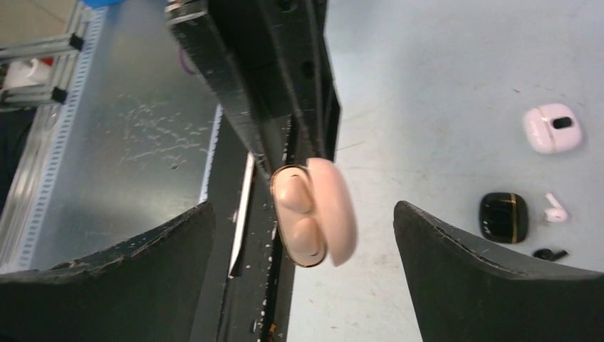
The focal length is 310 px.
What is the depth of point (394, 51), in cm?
41.8
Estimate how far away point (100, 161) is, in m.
0.546
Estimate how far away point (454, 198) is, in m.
0.349
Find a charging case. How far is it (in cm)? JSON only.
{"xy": [552, 130], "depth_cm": 31.3}
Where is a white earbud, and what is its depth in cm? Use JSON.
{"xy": [556, 215], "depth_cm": 30.6}
